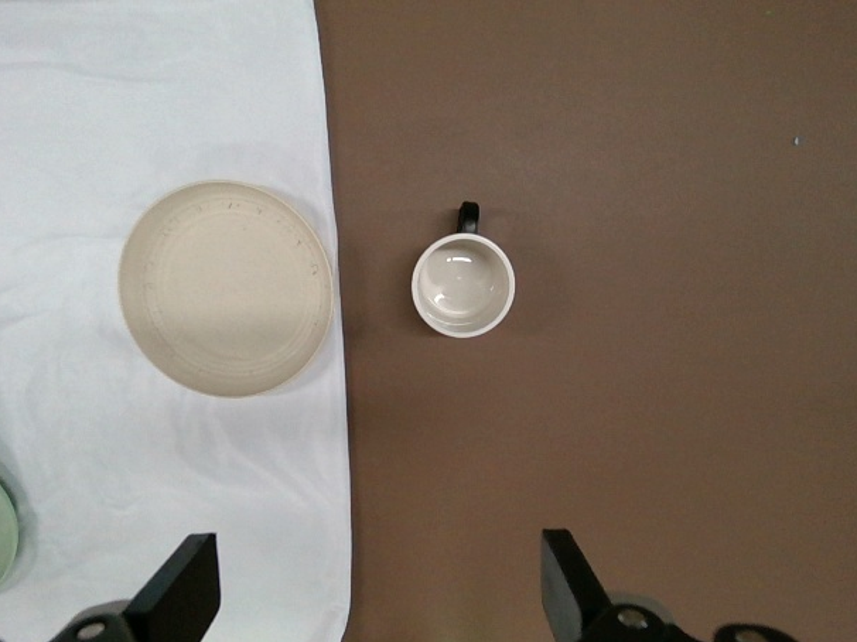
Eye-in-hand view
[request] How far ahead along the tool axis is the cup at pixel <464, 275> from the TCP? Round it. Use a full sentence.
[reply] Counting only the direction the gripper points, the cup at pixel <464, 275> is ahead of the jaw tips by 43 centimeters.
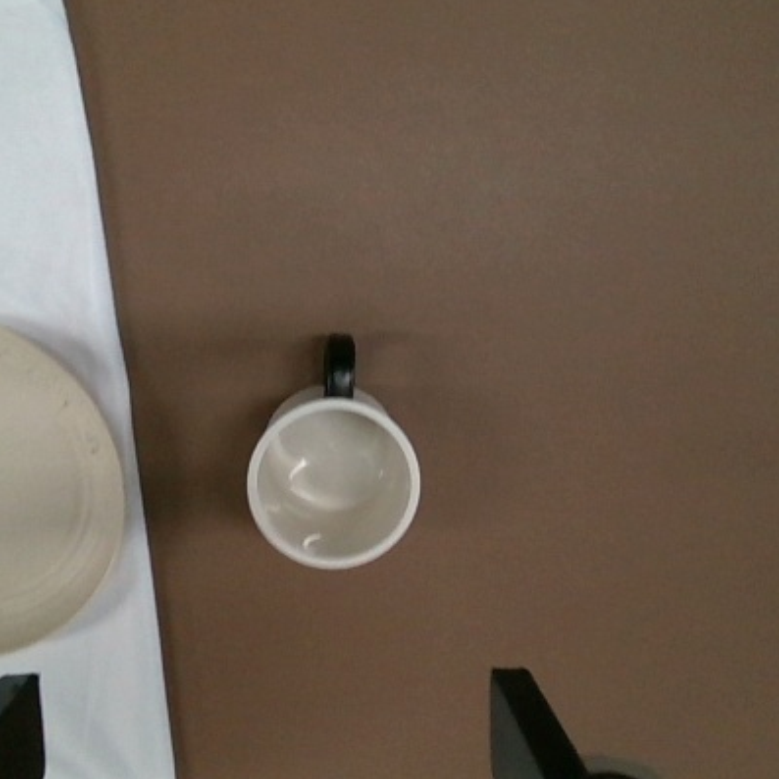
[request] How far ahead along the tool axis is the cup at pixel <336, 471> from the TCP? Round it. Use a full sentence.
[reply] Counting only the direction the gripper points, the cup at pixel <336, 471> is ahead of the jaw tips by 34 centimeters.
